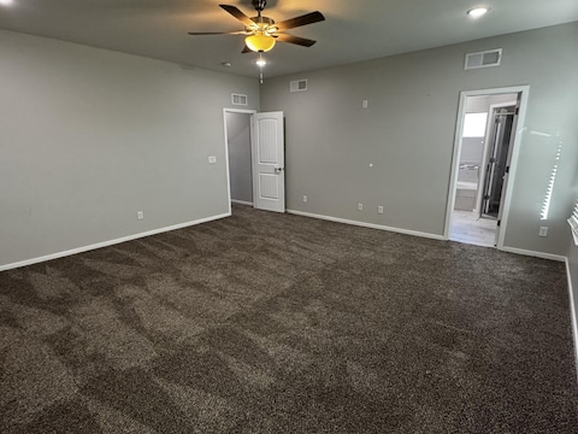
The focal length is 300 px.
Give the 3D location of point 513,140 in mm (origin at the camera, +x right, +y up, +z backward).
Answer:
(2900, 990, -3980)

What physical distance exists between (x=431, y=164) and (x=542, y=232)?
1623mm

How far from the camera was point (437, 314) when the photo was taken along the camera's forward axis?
274cm

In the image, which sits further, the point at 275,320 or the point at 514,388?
the point at 275,320

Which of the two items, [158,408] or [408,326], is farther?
[408,326]

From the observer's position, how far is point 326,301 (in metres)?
2.95

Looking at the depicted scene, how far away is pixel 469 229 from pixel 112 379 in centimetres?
545

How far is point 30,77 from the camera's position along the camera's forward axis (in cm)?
356

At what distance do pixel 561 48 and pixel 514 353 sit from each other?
3.49 metres

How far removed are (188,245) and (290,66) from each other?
350cm

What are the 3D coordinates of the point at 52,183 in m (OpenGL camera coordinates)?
(-3.08, 0.43, -3.89)

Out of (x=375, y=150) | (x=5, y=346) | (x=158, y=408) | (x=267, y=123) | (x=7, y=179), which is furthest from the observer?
(x=267, y=123)

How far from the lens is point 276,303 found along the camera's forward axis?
292cm

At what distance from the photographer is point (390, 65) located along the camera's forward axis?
4.72 meters

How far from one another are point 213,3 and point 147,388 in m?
3.14

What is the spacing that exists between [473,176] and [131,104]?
307 inches

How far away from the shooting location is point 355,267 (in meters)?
3.74

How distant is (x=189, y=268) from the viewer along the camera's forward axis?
370cm

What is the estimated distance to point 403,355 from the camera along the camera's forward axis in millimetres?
2228

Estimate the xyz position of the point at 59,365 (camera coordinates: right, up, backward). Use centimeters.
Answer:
(-162, -105, -211)

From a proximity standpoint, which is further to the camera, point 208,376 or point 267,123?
point 267,123

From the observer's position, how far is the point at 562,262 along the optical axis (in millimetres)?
3817

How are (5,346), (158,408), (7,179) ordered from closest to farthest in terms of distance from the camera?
(158,408) → (5,346) → (7,179)
